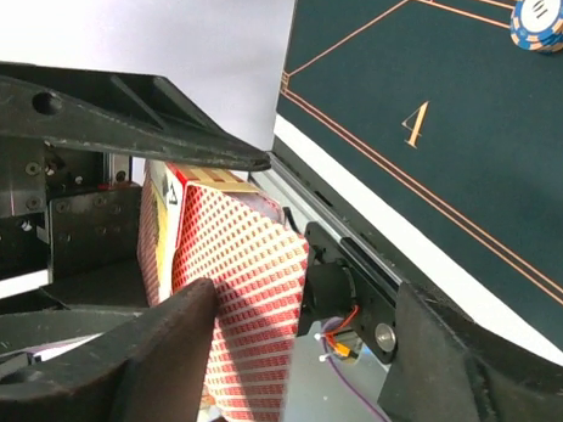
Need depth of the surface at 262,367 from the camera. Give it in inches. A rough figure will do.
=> Depth: 5 in.
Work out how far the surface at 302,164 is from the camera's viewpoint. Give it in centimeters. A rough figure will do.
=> It's 64 cm away.
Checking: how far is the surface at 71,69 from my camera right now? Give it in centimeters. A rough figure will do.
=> It's about 20 cm away.
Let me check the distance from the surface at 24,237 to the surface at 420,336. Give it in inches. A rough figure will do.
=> Around 7 in.
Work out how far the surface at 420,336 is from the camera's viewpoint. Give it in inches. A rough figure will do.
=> Close to 4 in.
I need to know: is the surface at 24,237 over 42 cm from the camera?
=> no
